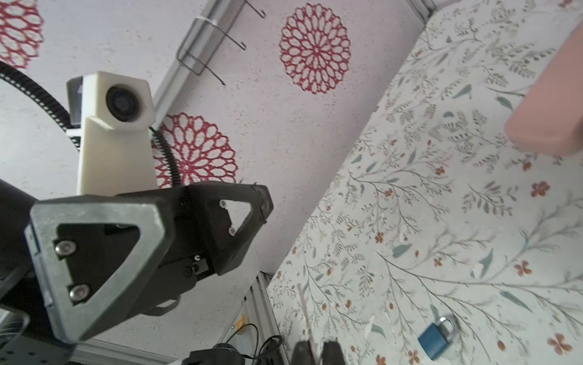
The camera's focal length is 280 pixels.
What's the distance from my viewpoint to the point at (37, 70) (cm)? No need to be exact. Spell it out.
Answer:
Fifty-two centimetres
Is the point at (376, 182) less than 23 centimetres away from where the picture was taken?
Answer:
No
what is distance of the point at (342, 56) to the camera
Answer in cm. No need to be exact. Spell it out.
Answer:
Sixty-six centimetres
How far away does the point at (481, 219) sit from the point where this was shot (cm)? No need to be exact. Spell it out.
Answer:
Twenty-nine centimetres
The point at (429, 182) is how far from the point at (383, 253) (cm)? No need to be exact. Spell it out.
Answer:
Twelve centimetres
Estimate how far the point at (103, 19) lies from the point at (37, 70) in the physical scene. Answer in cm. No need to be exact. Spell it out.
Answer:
Fourteen centimetres
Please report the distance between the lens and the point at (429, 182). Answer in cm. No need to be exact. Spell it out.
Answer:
Thirty-eight centimetres
